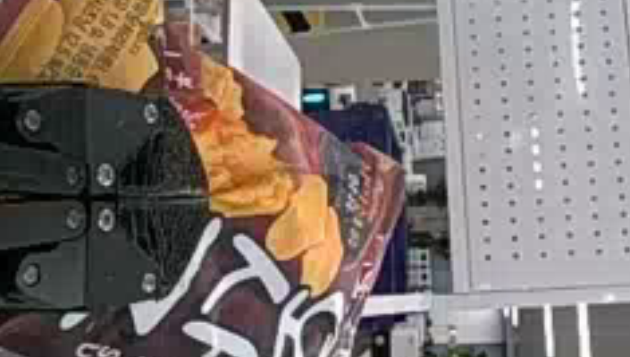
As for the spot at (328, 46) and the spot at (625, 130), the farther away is the spot at (328, 46).
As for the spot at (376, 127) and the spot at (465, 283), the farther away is the spot at (376, 127).
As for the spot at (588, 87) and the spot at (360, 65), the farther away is the spot at (360, 65).
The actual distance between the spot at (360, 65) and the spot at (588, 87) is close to 236.1 centimetres.
